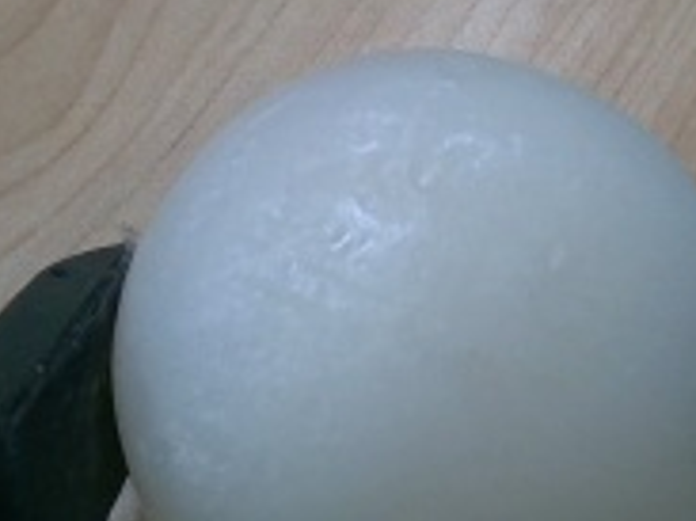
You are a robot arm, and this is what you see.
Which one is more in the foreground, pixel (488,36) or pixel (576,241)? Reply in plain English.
Of pixel (488,36) and pixel (576,241), the one in front from the camera's view is pixel (576,241).
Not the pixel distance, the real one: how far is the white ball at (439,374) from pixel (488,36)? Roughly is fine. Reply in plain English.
The estimated distance from pixel (488,36) to the white ball at (439,374) is 8 cm.
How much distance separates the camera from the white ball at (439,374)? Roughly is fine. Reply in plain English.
The distance from the camera to the white ball at (439,374) is 7 cm.
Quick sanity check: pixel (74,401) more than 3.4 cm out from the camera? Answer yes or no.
yes
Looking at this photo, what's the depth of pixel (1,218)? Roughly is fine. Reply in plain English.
Pixel (1,218) has a depth from the camera of 12 cm.
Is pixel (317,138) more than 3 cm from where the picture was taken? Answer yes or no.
yes
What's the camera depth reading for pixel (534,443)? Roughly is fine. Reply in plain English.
Looking through the camera, pixel (534,443) is about 7 cm away.
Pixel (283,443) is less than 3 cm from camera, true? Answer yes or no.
no
